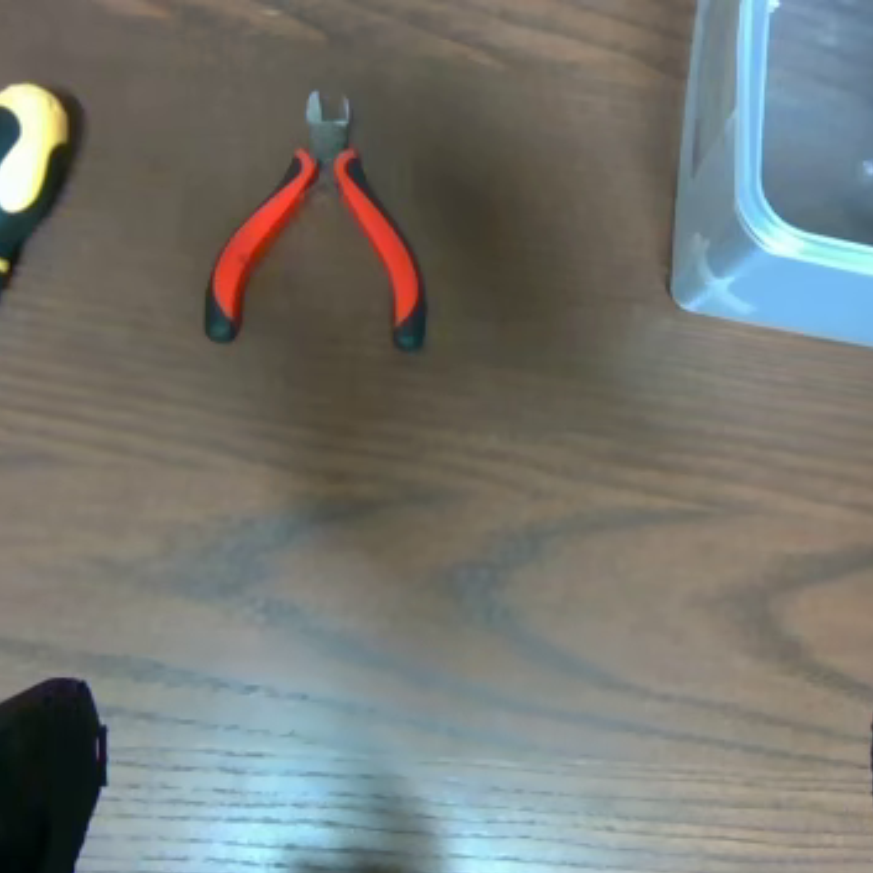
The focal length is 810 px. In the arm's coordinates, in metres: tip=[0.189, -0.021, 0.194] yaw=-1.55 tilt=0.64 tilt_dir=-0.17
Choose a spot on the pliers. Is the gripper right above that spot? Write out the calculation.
Pliers: pixel (248, 246)
Spot straight below the gripper: (410, 632)
Error right in the image: about -0.065 m
Error up in the image: about 0.142 m
Image right, in the arm's axes = (cos(yaw), sin(yaw)) = (cos(-1.55), sin(-1.55)) = (0.021, -1.000)
Image up, in the arm's axes = (-sin(yaw), cos(yaw)) = (1.000, 0.021)
Move = error right * image right + error up * image up = -0.065 * (0.021, -1.000) + 0.142 * (1.000, 0.021) = (0.141, 0.068) m
Goal = tip + move = (0.189, -0.021) + (0.141, 0.068) = (0.330, 0.047) m
Distance to move = sqrt(0.141^2 + 0.068^2) = 0.157 m
Lined up (within 0.02 m)? 0.157 >= 0.02, so no
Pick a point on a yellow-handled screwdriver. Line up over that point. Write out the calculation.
Yellow-handled screwdriver: pixel (6, 176)
Spot straight below the gripper: (410, 632)
Error right in the image: about -0.145 m
Error up in the image: about 0.154 m
Image right, in the arm's axes = (cos(yaw), sin(yaw)) = (cos(-1.55), sin(-1.55)) = (0.021, -1.000)
Image up, in the arm's axes = (-sin(yaw), cos(yaw)) = (1.000, 0.021)
Move = error right * image right + error up * image up = -0.145 * (0.021, -1.000) + 0.154 * (1.000, 0.021) = (0.151, 0.148) m
Goal = tip + move = (0.189, -0.021) + (0.151, 0.148) = (0.340, 0.127) m
Distance to move = sqrt(0.151^2 + 0.148^2) = 0.211 m
Lined up before the move (within 0.02 m)? 0.211 >= 0.02, so no
